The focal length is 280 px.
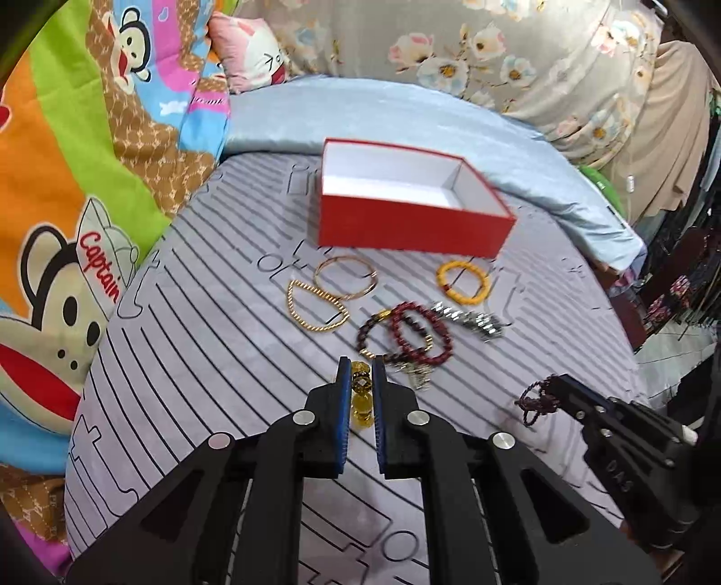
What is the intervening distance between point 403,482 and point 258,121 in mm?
625

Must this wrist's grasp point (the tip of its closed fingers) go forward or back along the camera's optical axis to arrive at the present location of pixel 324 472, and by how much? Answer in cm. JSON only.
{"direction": "back", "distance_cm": 7.1}

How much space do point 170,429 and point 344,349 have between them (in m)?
0.157

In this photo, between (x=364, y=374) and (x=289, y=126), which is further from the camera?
(x=289, y=126)

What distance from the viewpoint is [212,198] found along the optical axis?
332 mm

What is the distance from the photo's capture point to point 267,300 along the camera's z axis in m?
0.241

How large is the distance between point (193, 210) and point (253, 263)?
5.85 inches

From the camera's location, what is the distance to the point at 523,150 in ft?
2.375

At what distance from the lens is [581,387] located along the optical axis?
0.425ft

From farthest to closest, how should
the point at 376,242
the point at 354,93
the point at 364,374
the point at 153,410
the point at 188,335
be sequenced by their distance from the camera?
the point at 354,93 > the point at 376,242 > the point at 188,335 > the point at 153,410 > the point at 364,374

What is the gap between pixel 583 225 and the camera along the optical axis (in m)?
0.497

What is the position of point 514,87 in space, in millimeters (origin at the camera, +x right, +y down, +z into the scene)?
(687, -916, 836)

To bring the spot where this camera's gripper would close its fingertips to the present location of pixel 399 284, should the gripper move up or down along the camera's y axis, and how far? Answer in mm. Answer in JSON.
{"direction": "up", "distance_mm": 43}

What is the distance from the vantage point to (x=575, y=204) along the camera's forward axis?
0.488m

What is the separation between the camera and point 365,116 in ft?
1.858

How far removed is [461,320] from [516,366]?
7.4 cm

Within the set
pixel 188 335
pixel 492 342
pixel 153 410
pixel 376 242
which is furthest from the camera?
pixel 376 242

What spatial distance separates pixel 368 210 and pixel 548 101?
127.1 cm

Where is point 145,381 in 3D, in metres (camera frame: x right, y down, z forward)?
(-0.176, 0.073, 0.168)

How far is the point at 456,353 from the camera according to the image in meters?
0.236

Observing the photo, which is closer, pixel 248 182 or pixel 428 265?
pixel 428 265

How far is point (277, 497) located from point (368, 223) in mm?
261

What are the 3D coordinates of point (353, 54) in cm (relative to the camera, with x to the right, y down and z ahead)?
(-2.8, -98.4, 83.0)

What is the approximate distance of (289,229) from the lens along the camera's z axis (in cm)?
30.9

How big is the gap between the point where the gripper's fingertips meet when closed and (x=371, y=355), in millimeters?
92

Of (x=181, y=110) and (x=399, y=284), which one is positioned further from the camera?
(x=181, y=110)

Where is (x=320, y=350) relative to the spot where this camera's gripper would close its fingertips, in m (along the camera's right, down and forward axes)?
(-0.033, 0.013, 0.089)
